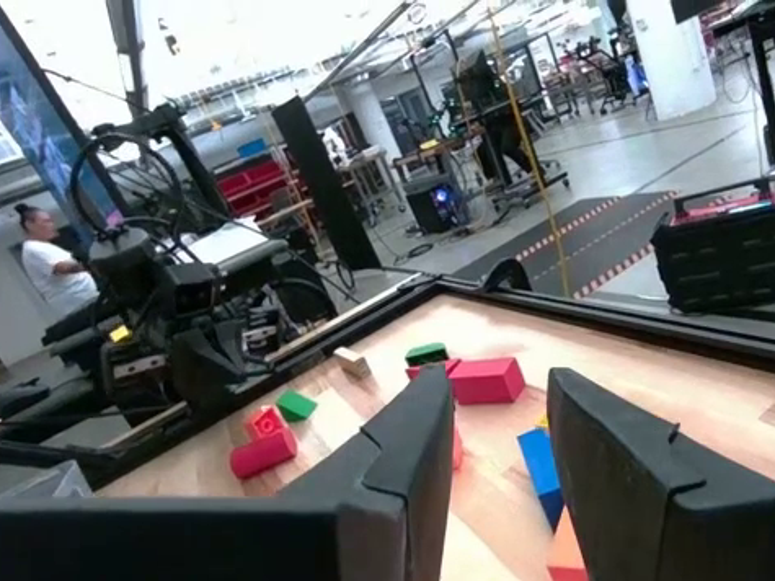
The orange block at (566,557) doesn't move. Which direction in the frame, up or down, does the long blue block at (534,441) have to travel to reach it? down
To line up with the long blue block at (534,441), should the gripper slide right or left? right
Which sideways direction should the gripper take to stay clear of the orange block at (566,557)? left
